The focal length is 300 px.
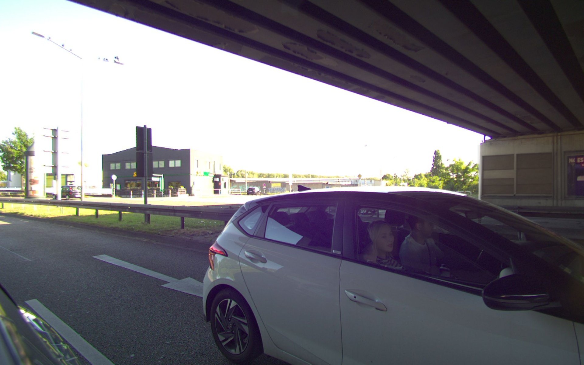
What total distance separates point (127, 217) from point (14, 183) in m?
69.7

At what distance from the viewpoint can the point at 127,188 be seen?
58.0 meters

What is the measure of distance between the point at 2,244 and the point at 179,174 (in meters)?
41.3

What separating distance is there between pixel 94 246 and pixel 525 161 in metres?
24.2

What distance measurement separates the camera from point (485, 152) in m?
21.6

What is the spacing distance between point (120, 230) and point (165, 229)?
1681 millimetres

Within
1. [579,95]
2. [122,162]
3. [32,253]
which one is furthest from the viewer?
[122,162]

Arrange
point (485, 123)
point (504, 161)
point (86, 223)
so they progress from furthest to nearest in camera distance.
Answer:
1. point (504, 161)
2. point (485, 123)
3. point (86, 223)

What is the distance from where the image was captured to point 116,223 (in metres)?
11.0

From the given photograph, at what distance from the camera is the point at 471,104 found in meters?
13.7

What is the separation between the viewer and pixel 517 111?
50.0 feet

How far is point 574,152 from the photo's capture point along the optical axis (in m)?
18.4

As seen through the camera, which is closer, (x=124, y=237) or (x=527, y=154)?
(x=124, y=237)

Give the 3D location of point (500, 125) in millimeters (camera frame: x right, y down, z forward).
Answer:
(13697, -3489, 19472)

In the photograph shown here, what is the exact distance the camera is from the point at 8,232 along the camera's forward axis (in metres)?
10.5

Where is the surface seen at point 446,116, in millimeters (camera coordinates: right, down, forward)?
(8411, -3308, 16007)

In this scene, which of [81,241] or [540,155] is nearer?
[81,241]

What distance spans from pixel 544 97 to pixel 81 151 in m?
24.7

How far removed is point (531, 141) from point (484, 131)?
306 cm

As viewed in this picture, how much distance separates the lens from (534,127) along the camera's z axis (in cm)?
2029

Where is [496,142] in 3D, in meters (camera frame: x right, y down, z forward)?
(14.52, -2.64, 21.12)

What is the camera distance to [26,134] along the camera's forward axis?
4332 centimetres

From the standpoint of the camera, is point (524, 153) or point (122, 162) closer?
point (524, 153)
